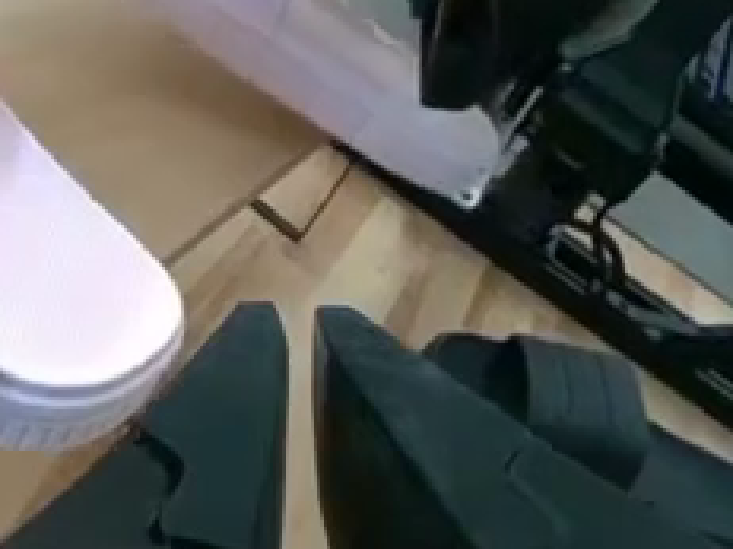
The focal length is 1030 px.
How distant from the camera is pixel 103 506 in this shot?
0.209ft

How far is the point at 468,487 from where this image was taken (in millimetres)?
70

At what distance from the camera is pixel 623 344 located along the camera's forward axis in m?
0.79

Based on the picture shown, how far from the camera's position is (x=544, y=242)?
0.79 meters

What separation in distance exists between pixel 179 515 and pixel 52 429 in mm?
219

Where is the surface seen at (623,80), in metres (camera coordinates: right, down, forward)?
(0.161, -0.125, 0.679)

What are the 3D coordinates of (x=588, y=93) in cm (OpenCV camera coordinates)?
(14.0, -11.8, 68.2)

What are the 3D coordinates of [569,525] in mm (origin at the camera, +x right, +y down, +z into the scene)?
(12, 15, 65)

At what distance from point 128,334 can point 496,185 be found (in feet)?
1.67

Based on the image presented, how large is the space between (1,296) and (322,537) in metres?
0.28

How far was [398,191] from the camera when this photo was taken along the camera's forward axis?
31.09 inches

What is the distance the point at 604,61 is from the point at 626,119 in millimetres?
39

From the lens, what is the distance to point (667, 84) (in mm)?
675

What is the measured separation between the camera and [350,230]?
2.354ft

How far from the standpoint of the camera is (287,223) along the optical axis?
68.2 centimetres

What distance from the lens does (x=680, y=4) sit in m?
0.66
